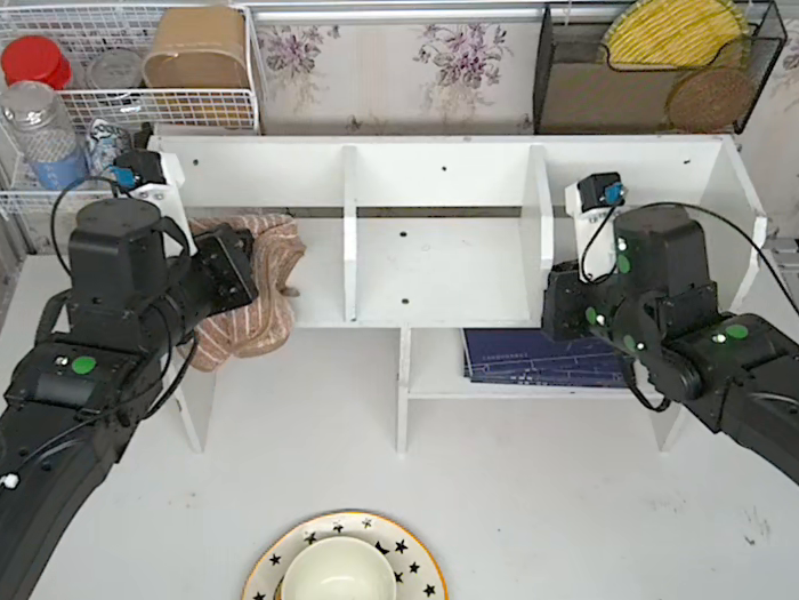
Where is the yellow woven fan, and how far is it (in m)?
(675, 26), 0.960 m
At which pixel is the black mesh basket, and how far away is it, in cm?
(574, 86), 98.4 cm
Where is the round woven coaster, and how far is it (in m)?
(716, 98), 0.989 m
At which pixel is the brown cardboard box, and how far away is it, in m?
(199, 47), 0.885 m
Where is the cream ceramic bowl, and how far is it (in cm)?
(338, 591), 87.2 cm
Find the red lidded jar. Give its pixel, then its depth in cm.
(34, 57), 93.4 cm
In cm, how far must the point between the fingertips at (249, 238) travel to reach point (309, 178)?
12.9
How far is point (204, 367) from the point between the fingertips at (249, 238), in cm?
12.9
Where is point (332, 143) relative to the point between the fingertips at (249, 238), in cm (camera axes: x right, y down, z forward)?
7.4, -9.9, 5.3
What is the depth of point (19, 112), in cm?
86.0
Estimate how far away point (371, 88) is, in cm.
109.3
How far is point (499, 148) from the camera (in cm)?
83.1
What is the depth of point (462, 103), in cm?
110.4
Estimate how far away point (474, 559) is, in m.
0.920
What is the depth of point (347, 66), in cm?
106.2
